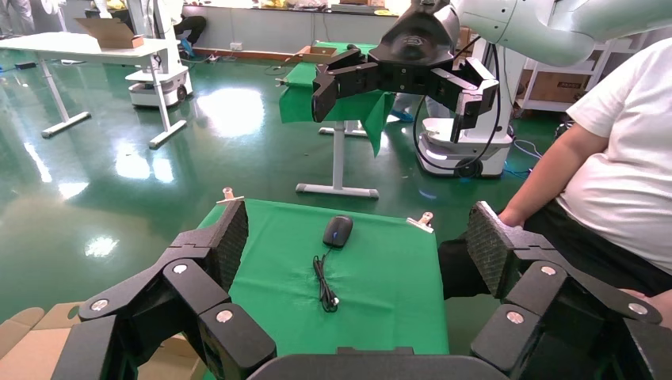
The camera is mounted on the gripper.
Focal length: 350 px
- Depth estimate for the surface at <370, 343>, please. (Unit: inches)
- 24.1 inches
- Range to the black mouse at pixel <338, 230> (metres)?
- 0.825 metres
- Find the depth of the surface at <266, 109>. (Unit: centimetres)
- 365.3 centimetres
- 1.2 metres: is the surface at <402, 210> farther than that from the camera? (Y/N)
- Y
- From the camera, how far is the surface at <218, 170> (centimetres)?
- 265.8 centimetres
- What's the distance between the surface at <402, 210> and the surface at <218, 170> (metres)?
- 1.430 metres
